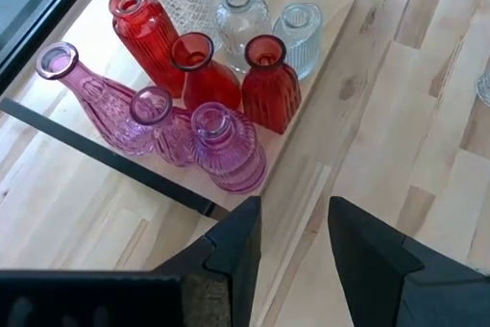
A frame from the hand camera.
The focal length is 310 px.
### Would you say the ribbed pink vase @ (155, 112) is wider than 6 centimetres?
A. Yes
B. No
B

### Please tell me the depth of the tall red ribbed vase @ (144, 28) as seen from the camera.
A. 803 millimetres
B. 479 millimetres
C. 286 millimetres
C

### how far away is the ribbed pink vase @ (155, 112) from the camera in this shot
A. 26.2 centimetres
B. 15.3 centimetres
A

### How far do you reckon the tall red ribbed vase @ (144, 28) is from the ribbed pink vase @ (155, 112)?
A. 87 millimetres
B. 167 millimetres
A

